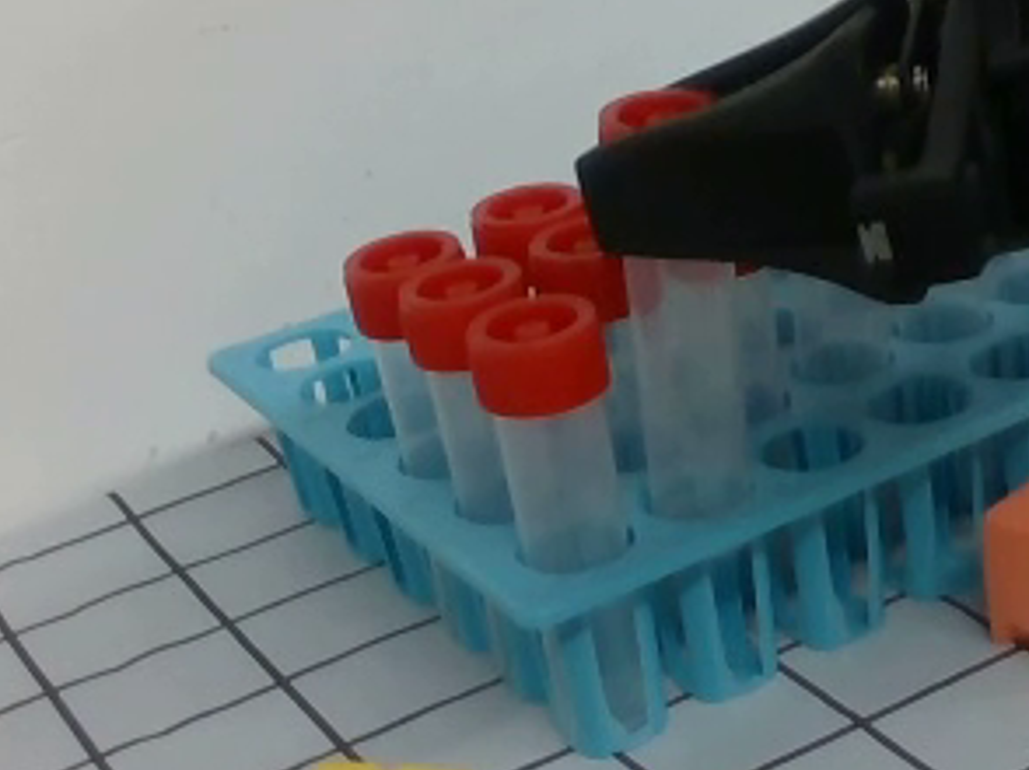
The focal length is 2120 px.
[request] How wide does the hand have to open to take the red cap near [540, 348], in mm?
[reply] 27
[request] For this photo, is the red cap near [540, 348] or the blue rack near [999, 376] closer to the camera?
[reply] red cap
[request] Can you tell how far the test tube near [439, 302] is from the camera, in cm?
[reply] 47.4
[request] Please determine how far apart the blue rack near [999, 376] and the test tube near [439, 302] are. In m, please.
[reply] 0.156
